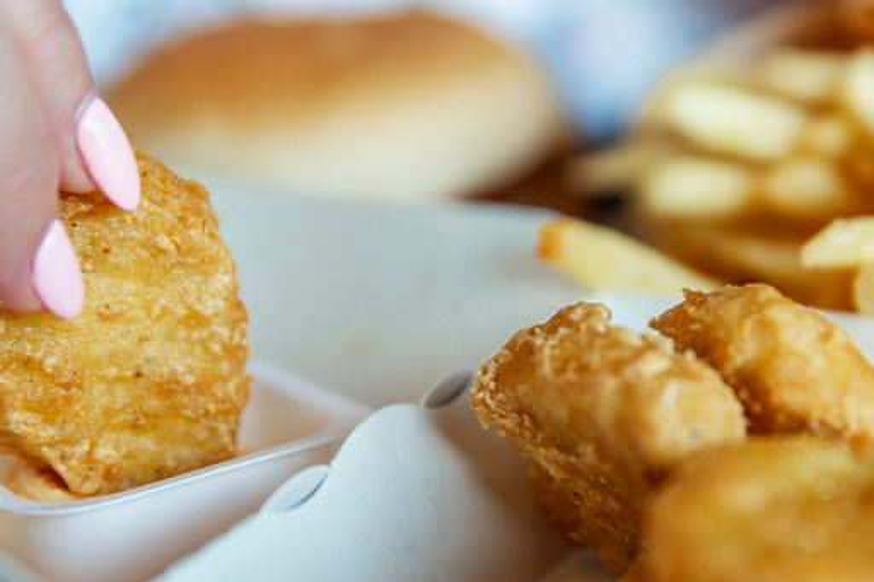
- the hamburger bun longest visible dimension: 4.4 in
- distance from camera to the chicken nugget at (111, 350): 9.0 in
- est. distance the hamburger bun at (345, 104) to the chicken nugget at (111, 350): 8.0 in
